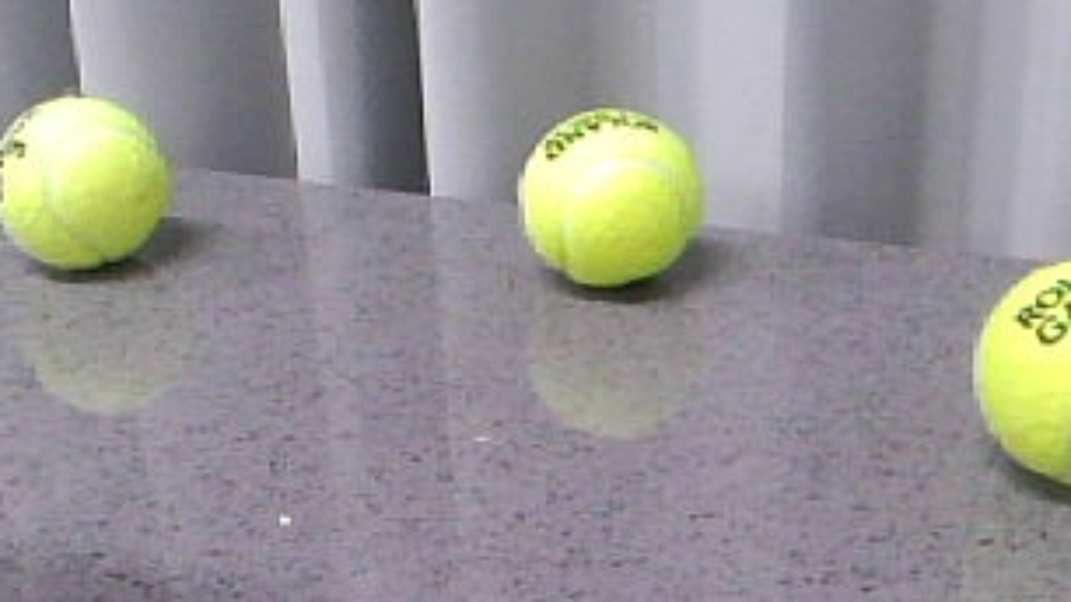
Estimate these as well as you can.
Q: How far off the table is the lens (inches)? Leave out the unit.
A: 11
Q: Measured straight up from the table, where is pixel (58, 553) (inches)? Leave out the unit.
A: 0
